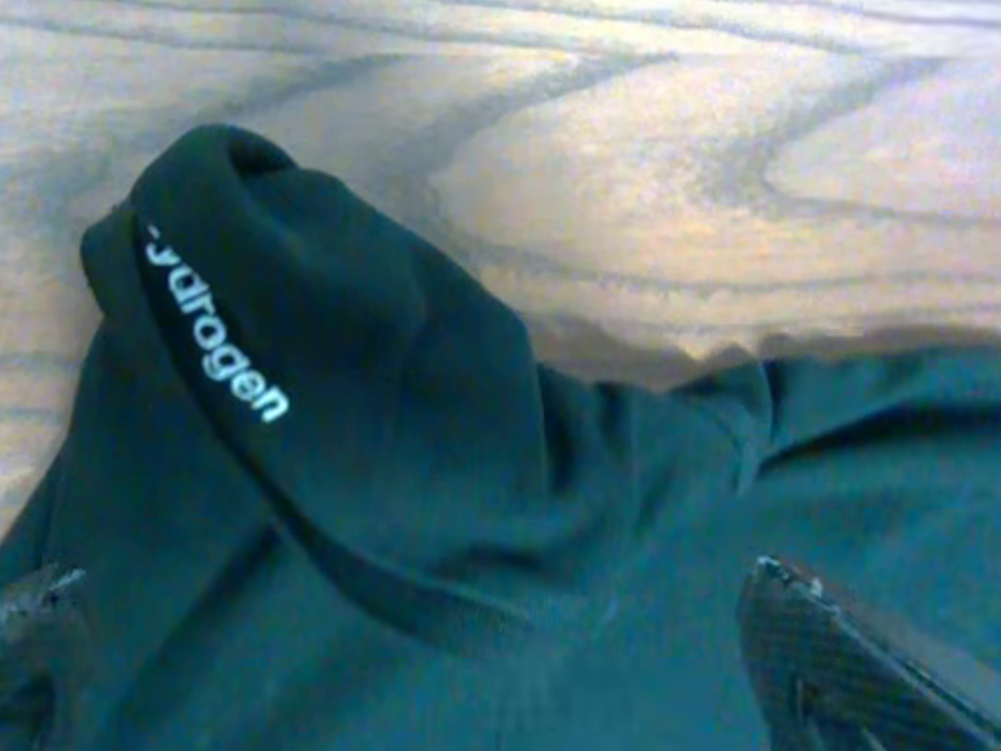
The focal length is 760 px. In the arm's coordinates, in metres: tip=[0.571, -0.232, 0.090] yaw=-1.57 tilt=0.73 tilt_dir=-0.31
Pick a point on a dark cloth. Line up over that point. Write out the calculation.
Dark cloth: at (439, 493)
Going straight down, the gripper lands at: (328, 564)
Offset right in the image ≈ 0.021 m
Offset up in the image ≈ 0.015 m
Image right, in the arm's axes = (cos(yaw), sin(yaw)) = (cos(-1.57), sin(-1.57)) = (0.001, -1.000)
Image up, in the arm's axes = (-sin(yaw), cos(yaw)) = (1.000, 0.001)
Move = offset right × image right + offset up × image up = 0.021 × (0.001, -1.000) + 0.015 × (1.000, 0.001) = (0.015, -0.021) m
Target = tip + move = (0.571, -0.232) + (0.015, -0.021) = (0.586, -0.253) m
Distance to move = √(0.015² + (-0.021)²) = 0.026 m
Lined up before the move (within 0.02 m)? 0.026 ≥ 0.02, so no
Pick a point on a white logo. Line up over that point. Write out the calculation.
White logo: at (218, 344)
Going straight down, the gripper lands at: (328, 564)
Offset right in the image ≈ -0.026 m
Offset up in the image ≈ 0.045 m
Image right, in the arm's axes = (cos(yaw), sin(yaw)) = (cos(-1.57), sin(-1.57)) = (0.001, -1.000)
Image up, in the arm's axes = (-sin(yaw), cos(yaw)) = (1.000, 0.001)
Move = offset right × image right + offset up × image up = -0.026 × (0.001, -1.000) + 0.045 × (1.000, 0.001) = (0.045, 0.026) m
Target = tip + move = (0.571, -0.232) + (0.045, 0.026) = (0.616, -0.206) m
Distance to move = √(0.045² + 0.026²) = 0.052 m
Lined up before the move (within 0.02 m)? 0.052 ≥ 0.02, so no
